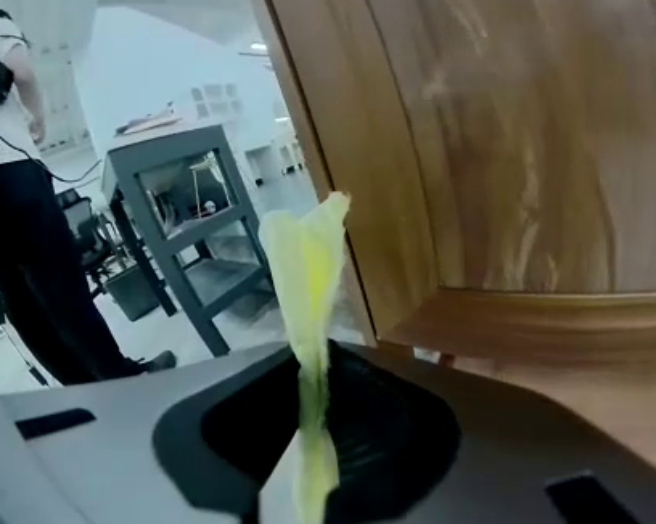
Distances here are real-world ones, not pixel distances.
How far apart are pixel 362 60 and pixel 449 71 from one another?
0.138 feet

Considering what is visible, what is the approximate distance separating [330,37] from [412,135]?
67mm

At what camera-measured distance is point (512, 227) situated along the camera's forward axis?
102 mm

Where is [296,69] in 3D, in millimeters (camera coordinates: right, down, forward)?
(-17, -109, 112)

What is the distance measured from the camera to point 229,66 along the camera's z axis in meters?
3.031

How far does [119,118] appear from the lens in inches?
84.13

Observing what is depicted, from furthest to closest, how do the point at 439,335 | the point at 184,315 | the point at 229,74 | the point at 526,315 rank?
the point at 229,74 > the point at 184,315 > the point at 439,335 > the point at 526,315

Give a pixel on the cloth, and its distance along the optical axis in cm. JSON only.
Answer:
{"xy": [306, 286], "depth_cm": 8.4}

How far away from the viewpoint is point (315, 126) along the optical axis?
126 millimetres

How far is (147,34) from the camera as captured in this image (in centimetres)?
197.5

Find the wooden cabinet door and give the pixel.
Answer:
(560, 77)

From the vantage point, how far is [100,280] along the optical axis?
6.094 feet

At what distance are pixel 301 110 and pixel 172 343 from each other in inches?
49.02

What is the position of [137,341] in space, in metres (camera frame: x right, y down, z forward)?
(-1.030, 0.475, 1.125)

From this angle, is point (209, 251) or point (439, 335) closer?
point (439, 335)

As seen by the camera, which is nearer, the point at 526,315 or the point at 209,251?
the point at 526,315

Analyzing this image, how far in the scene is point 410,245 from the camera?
137mm

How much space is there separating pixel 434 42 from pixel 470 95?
2.9cm

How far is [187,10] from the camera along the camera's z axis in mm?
2203
